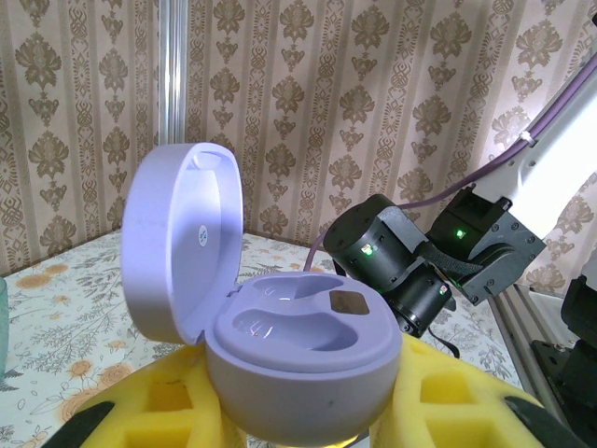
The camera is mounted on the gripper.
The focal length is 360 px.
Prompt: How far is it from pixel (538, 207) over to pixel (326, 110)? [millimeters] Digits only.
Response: 497

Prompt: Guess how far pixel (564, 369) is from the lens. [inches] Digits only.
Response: 17.0

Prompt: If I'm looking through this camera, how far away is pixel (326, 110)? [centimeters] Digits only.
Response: 72.0

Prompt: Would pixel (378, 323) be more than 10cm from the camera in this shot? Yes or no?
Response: No.

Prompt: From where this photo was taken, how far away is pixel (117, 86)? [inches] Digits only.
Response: 25.9

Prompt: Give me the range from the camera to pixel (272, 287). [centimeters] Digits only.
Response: 9.2

